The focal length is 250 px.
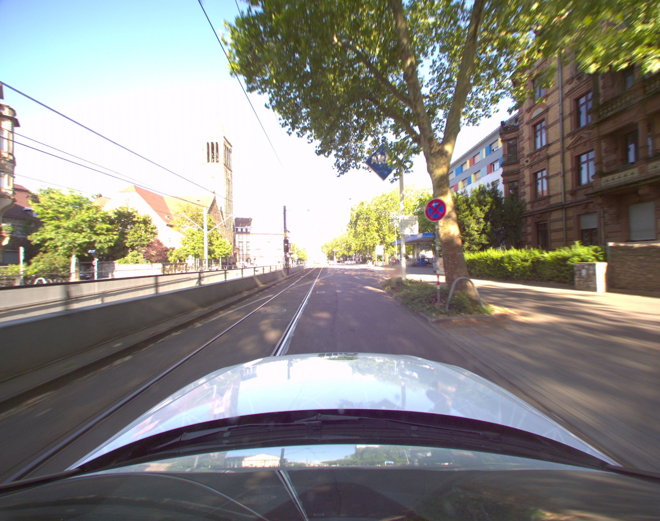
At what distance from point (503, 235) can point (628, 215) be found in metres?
5.64

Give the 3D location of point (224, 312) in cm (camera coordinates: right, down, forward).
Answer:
(-348, 167, 781)

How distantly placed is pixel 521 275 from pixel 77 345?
52.3 ft

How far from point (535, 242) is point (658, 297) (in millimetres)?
12559

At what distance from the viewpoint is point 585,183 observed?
1530 cm

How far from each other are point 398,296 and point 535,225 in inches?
621

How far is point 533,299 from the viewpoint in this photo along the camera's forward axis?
306 inches

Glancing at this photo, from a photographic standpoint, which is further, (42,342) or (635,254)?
(635,254)

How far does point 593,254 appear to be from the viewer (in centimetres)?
922

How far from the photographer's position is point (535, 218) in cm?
1829

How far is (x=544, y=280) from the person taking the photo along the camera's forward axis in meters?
11.3

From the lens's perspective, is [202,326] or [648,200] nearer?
[202,326]

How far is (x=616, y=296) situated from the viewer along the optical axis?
7722mm

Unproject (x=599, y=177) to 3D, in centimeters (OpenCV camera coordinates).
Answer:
(1391, -421, 1296)

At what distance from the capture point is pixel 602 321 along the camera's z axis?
5082 mm

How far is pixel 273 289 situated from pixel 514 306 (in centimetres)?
1107

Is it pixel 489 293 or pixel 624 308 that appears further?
pixel 489 293

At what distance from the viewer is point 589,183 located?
14640 millimetres

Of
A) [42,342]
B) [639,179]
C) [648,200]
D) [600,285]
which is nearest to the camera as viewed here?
[42,342]

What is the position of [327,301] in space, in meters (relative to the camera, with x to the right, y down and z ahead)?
(-0.28, 1.62, 9.49)

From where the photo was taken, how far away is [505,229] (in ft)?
52.4

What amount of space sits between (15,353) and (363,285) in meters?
13.9

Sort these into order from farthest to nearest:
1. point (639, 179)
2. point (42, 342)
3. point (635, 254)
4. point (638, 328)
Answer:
point (639, 179), point (635, 254), point (638, 328), point (42, 342)
